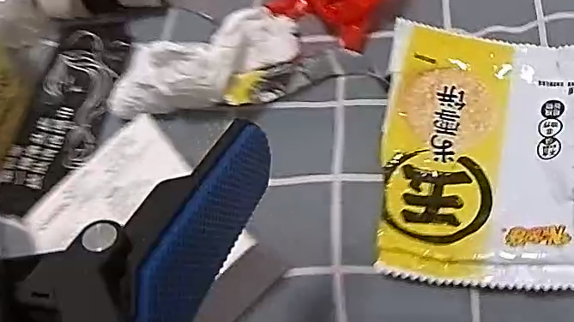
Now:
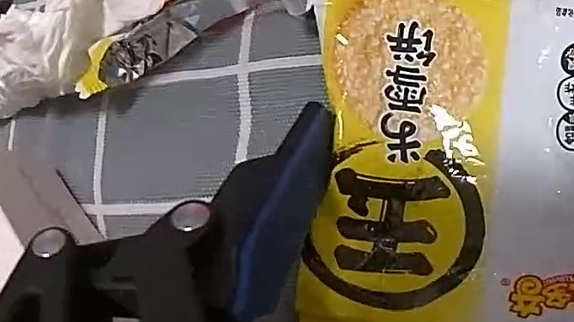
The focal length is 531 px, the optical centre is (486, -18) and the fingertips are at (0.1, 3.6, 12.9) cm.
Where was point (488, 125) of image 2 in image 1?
[495, 144]
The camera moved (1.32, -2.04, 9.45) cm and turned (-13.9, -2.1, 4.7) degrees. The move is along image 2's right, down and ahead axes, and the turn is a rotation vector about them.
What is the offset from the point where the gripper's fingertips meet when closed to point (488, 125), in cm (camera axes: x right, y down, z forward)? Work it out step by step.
In image 1: (495, 144)
Lens distortion: small
Without the rotation = (495, 144) rotated by (13.9, 2.1, -4.7) degrees = (521, 9)
Parallax in y = 9 − 125 = -116 px
Pixels from centre = 9 − (-18) = 27 px
Depth = (focal length × move down − pixels from centre × move ahead) ÷ parallax = (531 × (-2.04) − 27 × 9.45) ÷ (-116) = (-1083.24 − 255.15) ÷ (-116) = -1338.39 ÷ (-116) = 11.5 cm
Right of the camera = (x − centre x) × depth ÷ focal length = (488 − 486) × 11.5 ÷ 531 = 0.0 cm
Down from the camera = (y − centre y) × depth ÷ focal length = (125 − (-18)) × 11.5 ÷ 531 = 3.1 cm
Offset = (right, down, depth) − fingertips = (0.0, 3.1, 11.5) − (0.1, 3.6, 12.9) = (-0.1, -0.5, -1.4) cm
If I closed now, would that point be between the fingertips? yes
